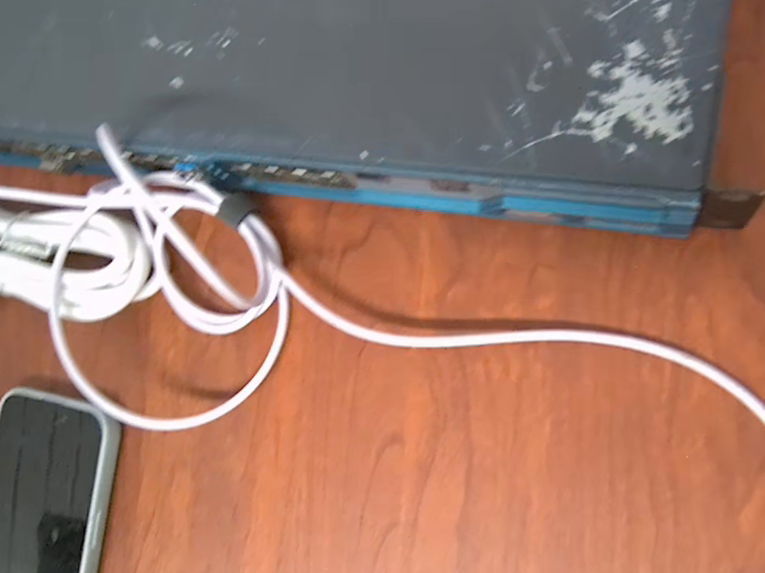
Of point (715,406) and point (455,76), point (715,406) is lower.
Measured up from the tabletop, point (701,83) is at 1.8 in.
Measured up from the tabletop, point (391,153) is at 1.7 in.
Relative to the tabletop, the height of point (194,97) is 1.7 in.
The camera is 10.9 in above the tabletop.
